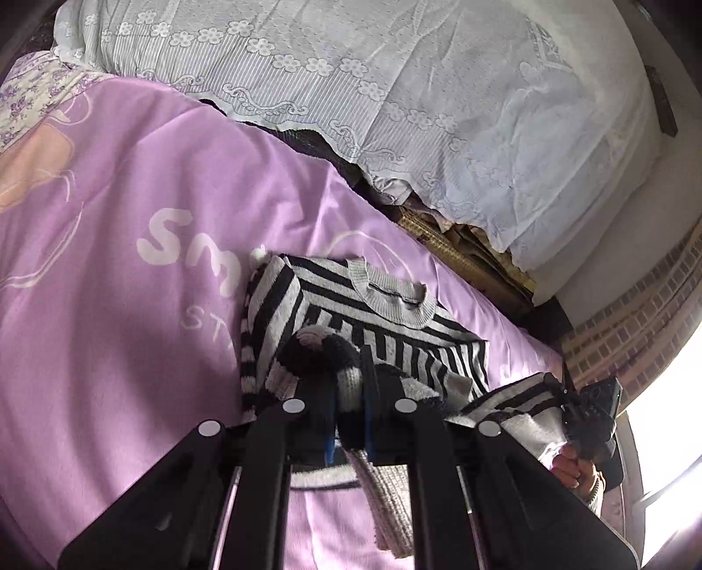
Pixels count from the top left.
| the surface at (x=342, y=391) z distance from camera (inches) | 3.8 |
| the small black-and-white striped sweater at (x=385, y=334) z distance from camera (inches) | 12.7 |
| the surface at (x=145, y=372) depth value (inches) | 5.3 |
| the surface at (x=145, y=372) ↔ the small black-and-white striped sweater at (x=385, y=334) distance (inches) | 10.2 |
| Euclidean the surface at (x=447, y=358)–the surface at (x=544, y=334) (inches) | 29.8 |
| Euclidean the surface at (x=447, y=156)–the surface at (x=419, y=454) (inches) | 22.5 |
